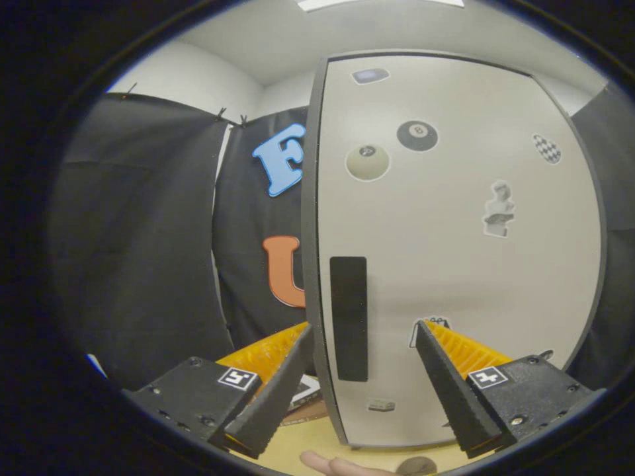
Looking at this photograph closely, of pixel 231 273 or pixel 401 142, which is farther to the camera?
pixel 231 273

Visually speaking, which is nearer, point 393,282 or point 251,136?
point 393,282

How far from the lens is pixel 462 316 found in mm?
169

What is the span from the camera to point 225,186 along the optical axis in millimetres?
1120

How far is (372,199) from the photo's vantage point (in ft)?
0.677

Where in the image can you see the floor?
(307, 446)

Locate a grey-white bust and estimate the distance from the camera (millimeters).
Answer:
(499, 209), 158 millimeters

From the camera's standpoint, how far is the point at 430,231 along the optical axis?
0.607 feet

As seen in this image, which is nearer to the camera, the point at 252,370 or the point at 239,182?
the point at 252,370

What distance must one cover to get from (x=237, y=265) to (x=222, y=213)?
1.081 ft

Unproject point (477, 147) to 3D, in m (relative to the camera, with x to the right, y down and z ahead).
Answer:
(0.163, -0.117, 0.165)

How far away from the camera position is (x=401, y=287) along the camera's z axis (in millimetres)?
194

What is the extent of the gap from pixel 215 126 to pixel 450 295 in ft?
4.703

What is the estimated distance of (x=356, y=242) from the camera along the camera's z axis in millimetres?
210

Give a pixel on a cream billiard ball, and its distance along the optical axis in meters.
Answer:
(367, 162), 0.209 meters

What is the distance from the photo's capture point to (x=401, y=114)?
0.644 feet

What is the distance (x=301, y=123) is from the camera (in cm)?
96.5

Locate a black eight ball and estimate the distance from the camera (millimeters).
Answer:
[417,135], 190 millimeters

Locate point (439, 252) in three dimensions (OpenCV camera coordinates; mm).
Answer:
(115, 15, 181)

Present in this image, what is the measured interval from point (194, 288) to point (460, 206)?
1147 millimetres

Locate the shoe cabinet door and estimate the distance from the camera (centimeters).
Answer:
[460, 264], 17.3 centimeters
